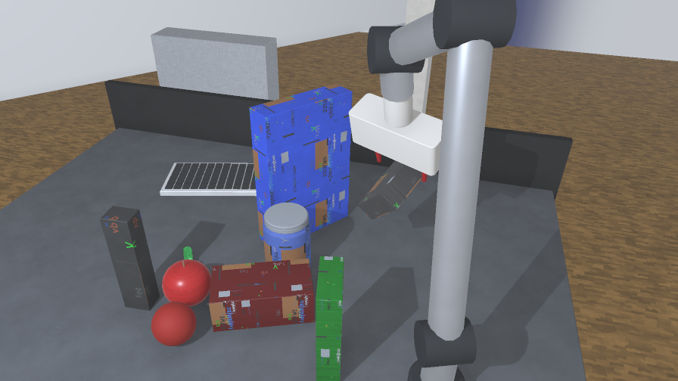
Input: Estimate depth: the jar at (287, 233). Answer in meters.
Output: roughly 0.843 metres
Input: depth from camera for the box at (130, 257)
Answer in meters.
Output: roughly 0.786 metres
Input: Give the range difference of the ball at (173, 323) relative to the surface at (449, 149). Answer in meters.
Output: roughly 0.197 metres
Input: How much extra depth does the surface at (312, 216) have over the surface at (300, 353), in meters?
Output: roughly 0.234 metres
Input: Give me the range from the camera to the surface at (501, 320). Answer in meters.
Output: roughly 0.846 metres
Input: Tell me the distance from the viewpoint to the surface at (434, 302). Answer in meters.
Output: roughly 0.630 metres
